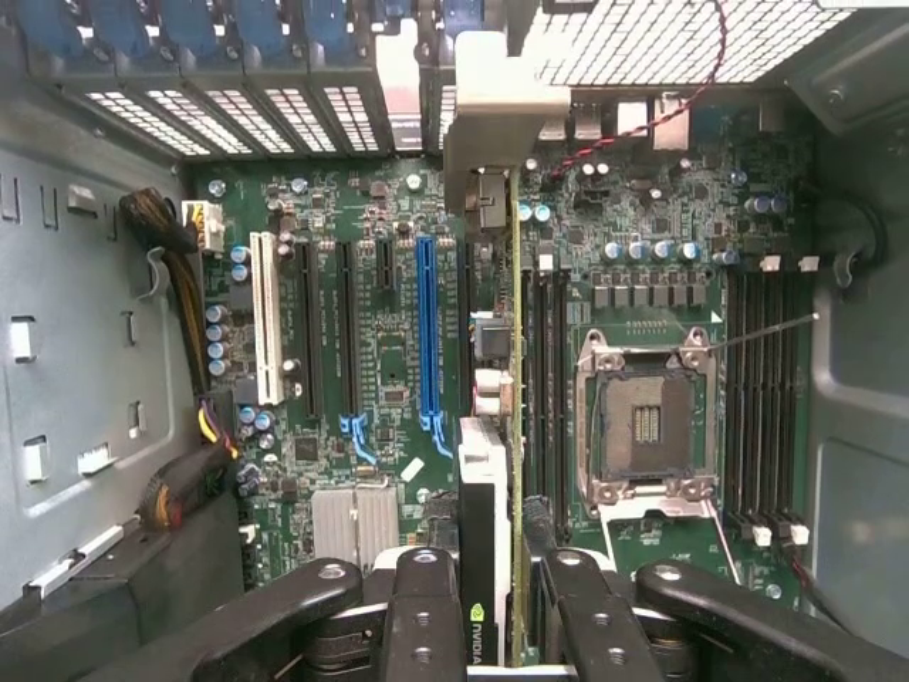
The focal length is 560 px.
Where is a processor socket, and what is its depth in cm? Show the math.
Position in the image: (646, 412)
Edge pixels: (646, 348), (646, 513)
Apparent size = 513 - 348 = 165 px
Actual size ≈ 8.7 cm
Distance from the camera = focal length * actual size / apparent size = 560 * 8.7 / 165 = 29.5 cm
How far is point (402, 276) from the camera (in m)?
0.292
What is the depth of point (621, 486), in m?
0.304
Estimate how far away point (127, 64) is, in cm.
17.5
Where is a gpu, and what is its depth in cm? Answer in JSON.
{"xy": [487, 512], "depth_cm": 12.3}
